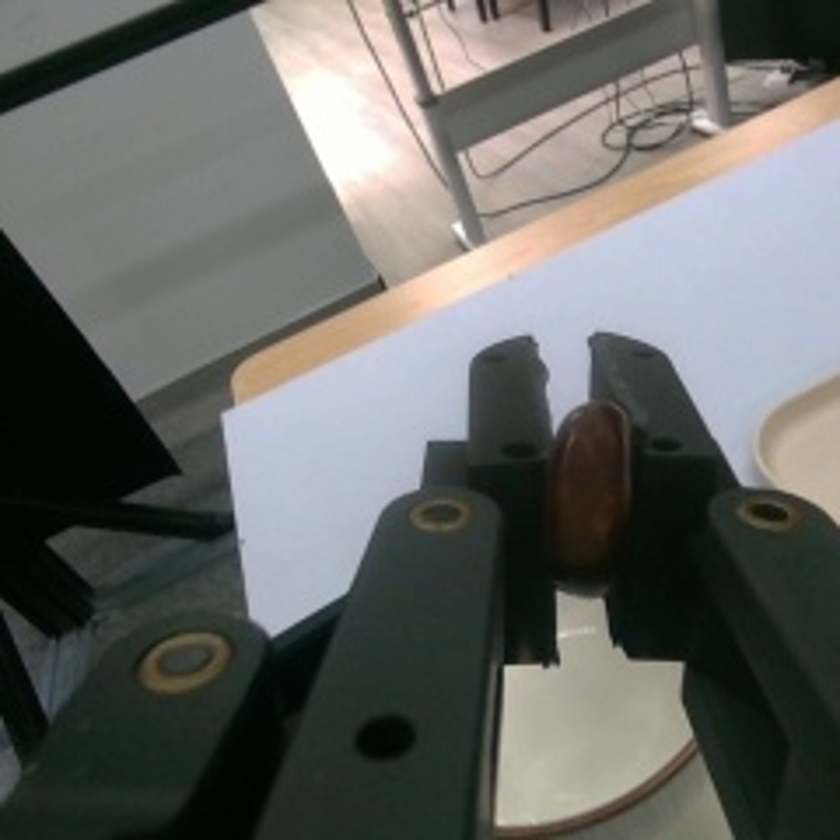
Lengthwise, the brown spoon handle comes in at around 2.2 cm.
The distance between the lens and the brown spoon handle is 8.7 cm.
